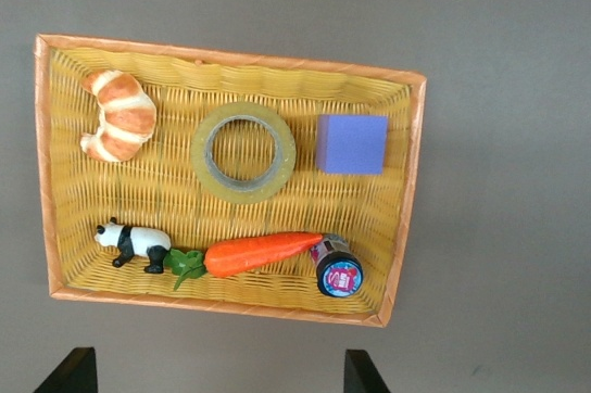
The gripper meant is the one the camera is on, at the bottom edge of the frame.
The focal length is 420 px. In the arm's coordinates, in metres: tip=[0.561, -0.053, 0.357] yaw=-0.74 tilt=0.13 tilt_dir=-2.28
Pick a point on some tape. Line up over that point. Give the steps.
Tape: pixel (237, 191)
Going straight down, the gripper lands at: (236, 203)
Error right in the image ≈ 0.002 m
Error up in the image ≈ 0.023 m
Image right, in the arm's axes = (cos(yaw), sin(yaw)) = (cos(-0.74), sin(-0.74)) = (0.738, -0.674)
Image up, in the arm's axes = (-sin(yaw), cos(yaw)) = (0.674, 0.738)
Move = error right × image right + error up × image up = 0.002 × (0.738, -0.674) + 0.023 × (0.674, 0.738) = (0.017, 0.016) m
Target = tip + move = (0.561, -0.053) + (0.017, 0.016) = (0.578, -0.037) m
Distance to move = √(0.017² + 0.016²) = 0.023 m
Already lined up (within 0.02 m)? 0.023 ≥ 0.02, so no
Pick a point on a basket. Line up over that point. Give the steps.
Basket: pixel (154, 191)
Going straight down, the gripper lands at: (236, 203)
Error right in the image ≈ -0.098 m
Error up in the image ≈ 0.017 m
Image right, in the arm's axes = (cos(yaw), sin(yaw)) = (cos(-0.74), sin(-0.74)) = (0.738, -0.674)
Image up, in the arm's axes = (-sin(yaw), cos(yaw)) = (0.674, 0.738)
Move = error right × image right + error up × image up = -0.098 × (0.738, -0.674) + 0.017 × (0.674, 0.738) = (-0.061, 0.079) m
Target = tip + move = (0.561, -0.053) + (-0.061, 0.079) = (0.500, 0.026) m
Distance to move = √((-0.061)² + 0.079²) = 0.100 m
Already lined up (within 0.02 m)? 0.100 ≥ 0.02, so no
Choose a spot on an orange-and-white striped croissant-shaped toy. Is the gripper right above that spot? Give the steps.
Orange-and-white striped croissant-shaped toy: pixel (128, 112)
Going straight down, the gripper lands at: (236, 203)
Error right in the image ≈ -0.108 m
Error up in the image ≈ 0.110 m
Image right, in the arm's axes = (cos(yaw), sin(yaw)) = (cos(-0.74), sin(-0.74)) = (0.738, -0.674)
Image up, in the arm's axes = (-sin(yaw), cos(yaw)) = (0.674, 0.738)
Move = error right × image right + error up × image up = -0.108 × (0.738, -0.674) + 0.110 × (0.674, 0.738) = (-0.006, 0.154) m
Target = tip + move = (0.561, -0.053) + (-0.006, 0.154) = (0.555, 0.101) m
Distance to move = √((-0.006)² + 0.154²) = 0.154 m
Lined up (within 0.02 m)? 0.154 ≥ 0.02, so no
